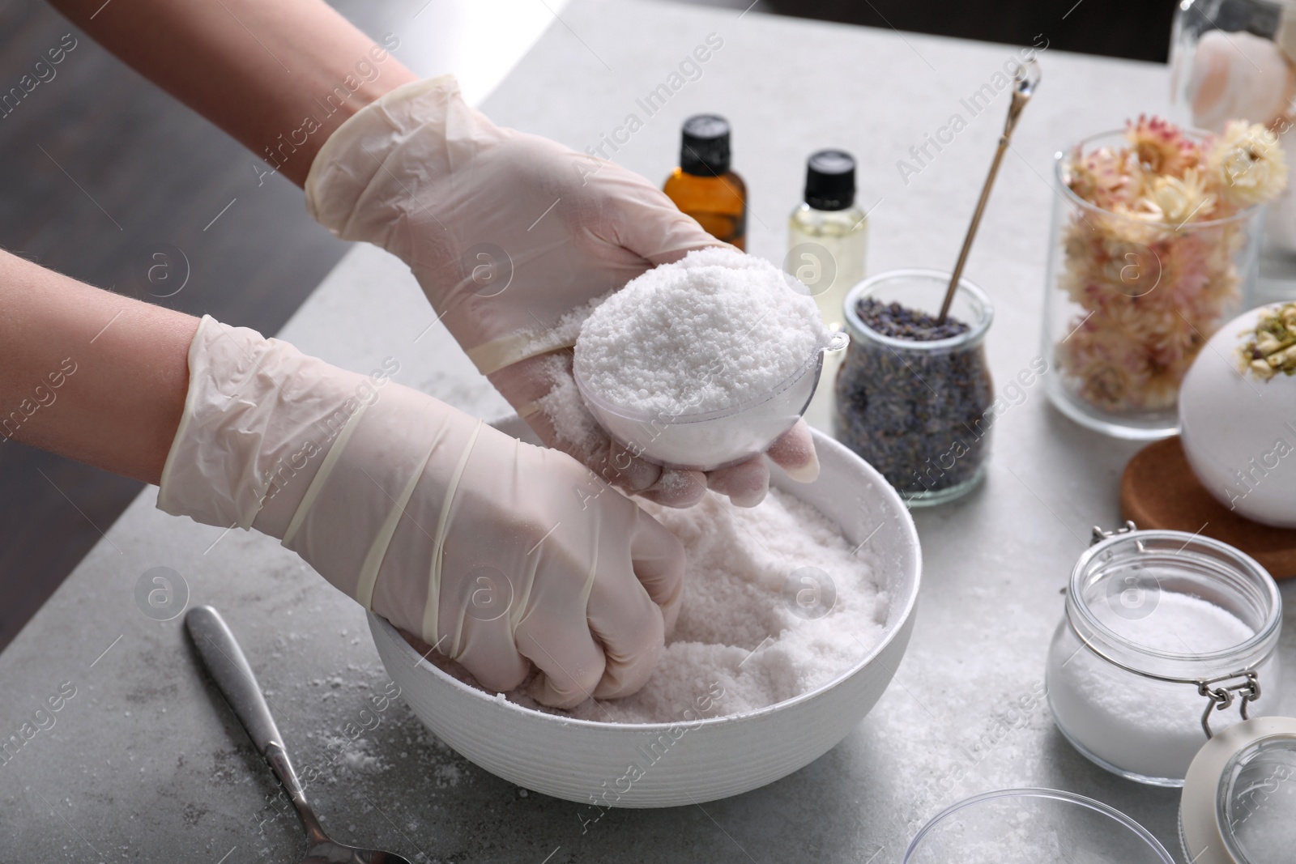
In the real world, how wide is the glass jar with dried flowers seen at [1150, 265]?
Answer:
9.0 cm
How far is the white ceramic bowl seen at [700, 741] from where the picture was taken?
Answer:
55.9 cm
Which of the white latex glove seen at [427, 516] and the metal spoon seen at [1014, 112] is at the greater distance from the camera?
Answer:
the metal spoon
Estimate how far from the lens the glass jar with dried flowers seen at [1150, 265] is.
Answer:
73.1 cm
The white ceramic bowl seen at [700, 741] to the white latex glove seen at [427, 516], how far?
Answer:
12.1 cm
